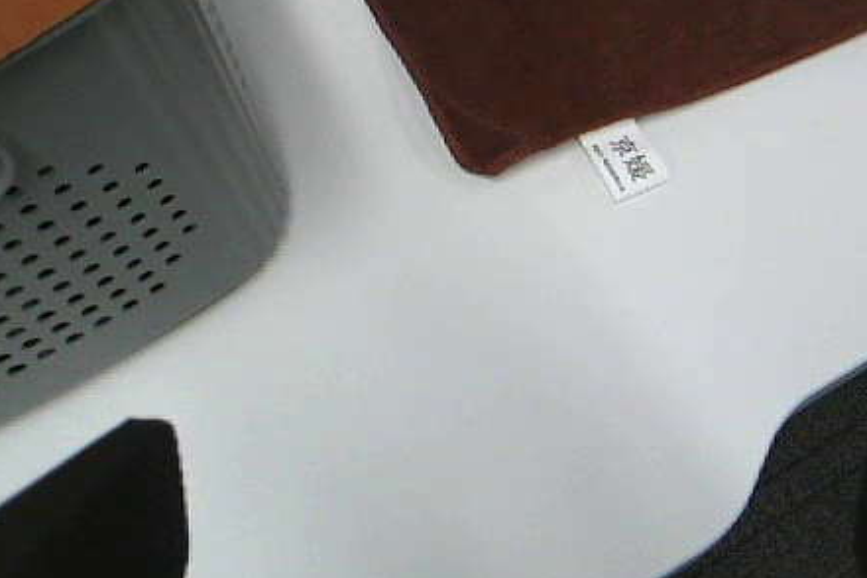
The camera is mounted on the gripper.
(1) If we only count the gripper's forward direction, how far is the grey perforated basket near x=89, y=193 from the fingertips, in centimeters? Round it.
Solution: Around 17 cm
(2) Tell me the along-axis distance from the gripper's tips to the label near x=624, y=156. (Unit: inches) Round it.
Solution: Around 11 in
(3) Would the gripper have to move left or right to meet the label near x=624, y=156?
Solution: Right
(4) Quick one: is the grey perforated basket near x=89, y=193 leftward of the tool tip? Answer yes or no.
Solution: Yes
